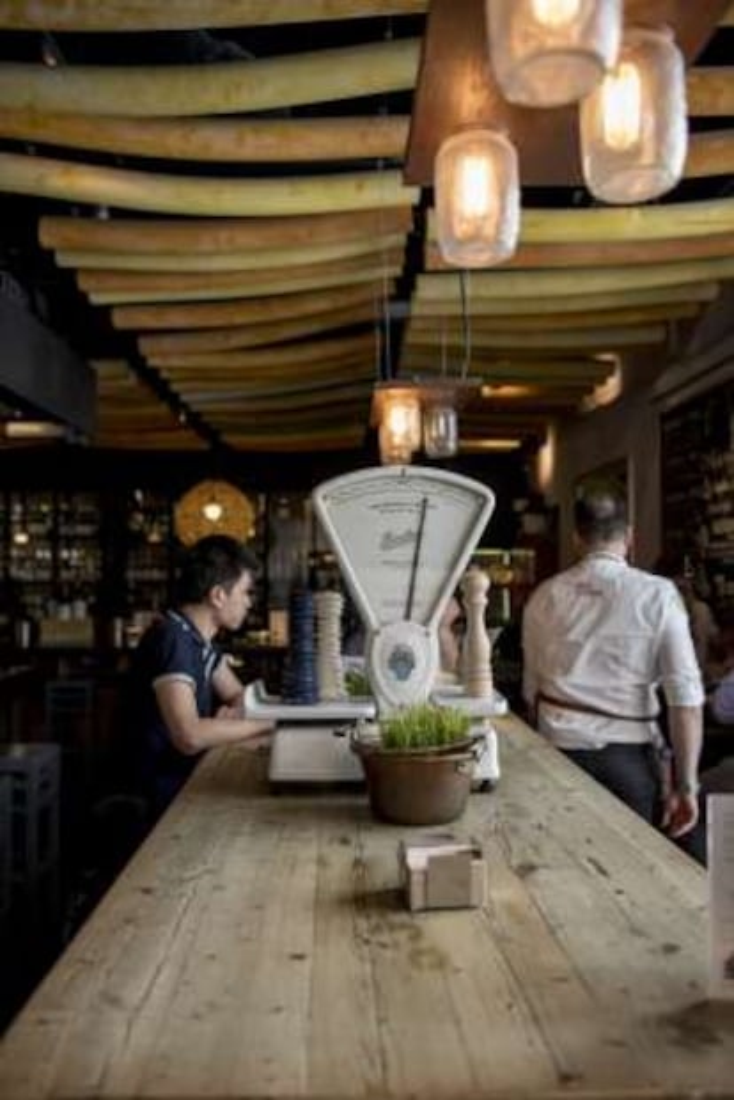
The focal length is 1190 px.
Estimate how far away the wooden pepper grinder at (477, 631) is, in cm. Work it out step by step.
Edge pixels: (474, 566), (478, 697)
Physical size ≈ 30.0 cm
Apparent size = √((478 − 474)² + (697 − 566)²) = 131 px
Distance from the camera = focal length × physical size ÷ apparent size = 1190 × 30.0 ÷ 131 = 272.5 cm
